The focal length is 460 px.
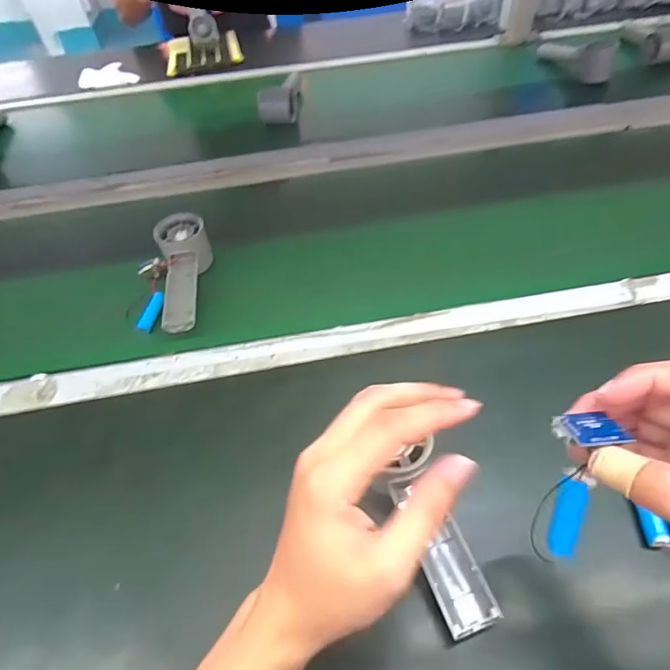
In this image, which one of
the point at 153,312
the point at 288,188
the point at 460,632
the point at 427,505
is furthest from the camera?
the point at 288,188

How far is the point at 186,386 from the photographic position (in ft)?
1.413

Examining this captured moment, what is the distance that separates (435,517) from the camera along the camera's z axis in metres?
0.212

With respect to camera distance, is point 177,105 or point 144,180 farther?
point 177,105

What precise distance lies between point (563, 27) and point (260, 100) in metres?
0.743

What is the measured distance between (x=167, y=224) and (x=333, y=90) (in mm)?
593

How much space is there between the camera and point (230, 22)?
114.3cm

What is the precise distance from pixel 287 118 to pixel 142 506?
0.637 metres

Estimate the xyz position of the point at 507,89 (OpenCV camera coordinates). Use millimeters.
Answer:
(342, -486, 914)

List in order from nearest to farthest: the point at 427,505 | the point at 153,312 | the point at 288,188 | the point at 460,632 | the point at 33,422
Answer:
the point at 427,505 < the point at 460,632 < the point at 33,422 < the point at 153,312 < the point at 288,188

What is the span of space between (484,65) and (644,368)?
0.916m

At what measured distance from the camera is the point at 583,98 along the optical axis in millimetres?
862

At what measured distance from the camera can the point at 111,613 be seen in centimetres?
33.8

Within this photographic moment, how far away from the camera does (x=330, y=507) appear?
0.678 feet

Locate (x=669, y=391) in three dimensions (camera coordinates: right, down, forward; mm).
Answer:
(155, 26, 214)

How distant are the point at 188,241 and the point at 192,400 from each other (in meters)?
0.206

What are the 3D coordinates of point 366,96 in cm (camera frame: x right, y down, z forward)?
(6.6, -50.1, 96.7)

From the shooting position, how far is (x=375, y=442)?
210 millimetres

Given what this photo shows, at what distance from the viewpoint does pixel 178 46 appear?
3.376 feet

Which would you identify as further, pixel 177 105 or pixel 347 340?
pixel 177 105

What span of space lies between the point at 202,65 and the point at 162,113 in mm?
236

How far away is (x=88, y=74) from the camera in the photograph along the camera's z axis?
900 mm

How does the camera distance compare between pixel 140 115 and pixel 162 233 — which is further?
pixel 140 115
